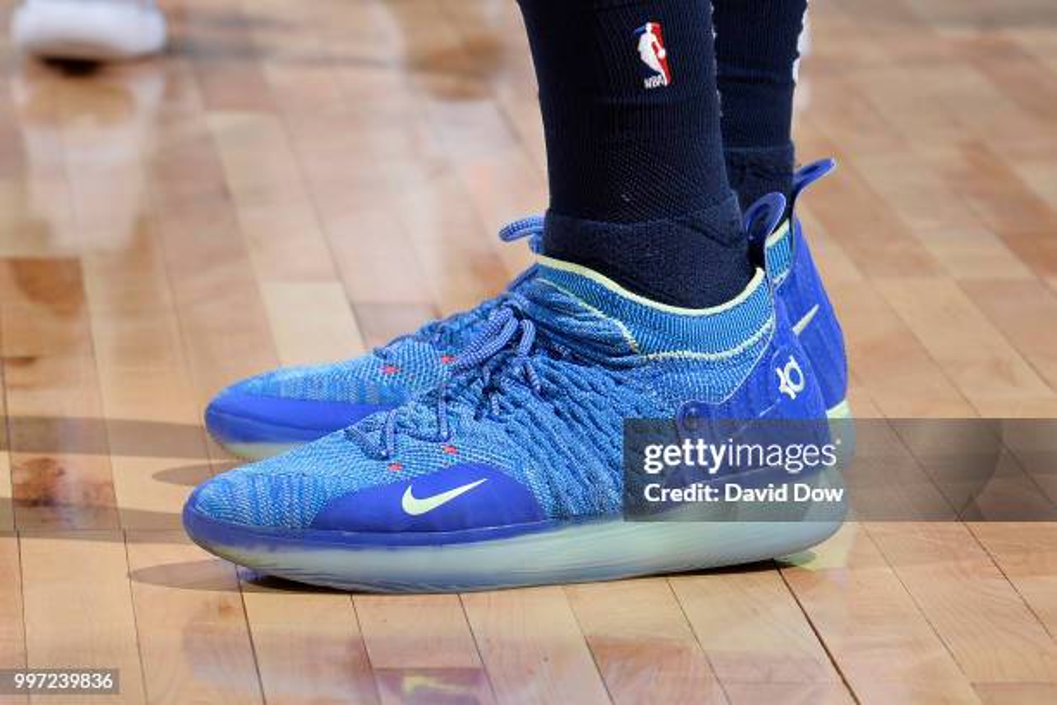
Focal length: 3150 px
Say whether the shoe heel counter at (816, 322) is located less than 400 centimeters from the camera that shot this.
yes
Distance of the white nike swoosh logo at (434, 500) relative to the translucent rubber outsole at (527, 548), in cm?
5.1 centimeters
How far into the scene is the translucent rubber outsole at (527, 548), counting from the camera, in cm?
I'd say 152.0 centimeters.
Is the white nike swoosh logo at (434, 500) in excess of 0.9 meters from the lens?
yes
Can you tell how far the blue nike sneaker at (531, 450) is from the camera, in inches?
That's 60.0 inches.
